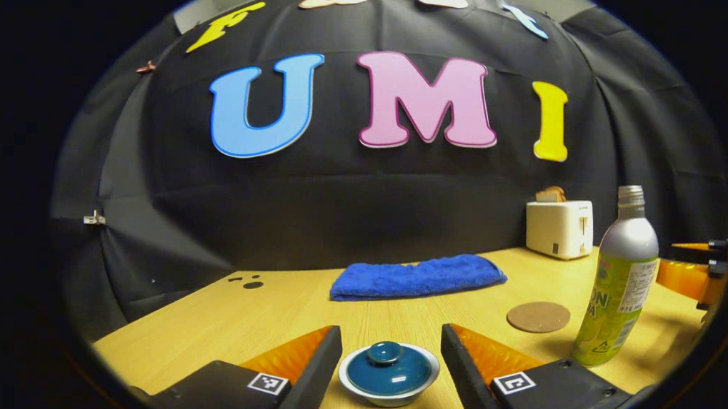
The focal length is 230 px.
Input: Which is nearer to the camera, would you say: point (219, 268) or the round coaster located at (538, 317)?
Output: The round coaster located at (538, 317)
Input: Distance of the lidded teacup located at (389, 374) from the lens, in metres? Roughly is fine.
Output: 0.11 metres
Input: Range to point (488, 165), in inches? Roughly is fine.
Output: 21 inches
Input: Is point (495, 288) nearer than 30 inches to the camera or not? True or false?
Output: True
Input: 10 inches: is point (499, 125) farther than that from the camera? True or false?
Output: True
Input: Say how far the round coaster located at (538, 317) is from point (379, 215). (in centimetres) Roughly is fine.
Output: 43 centimetres
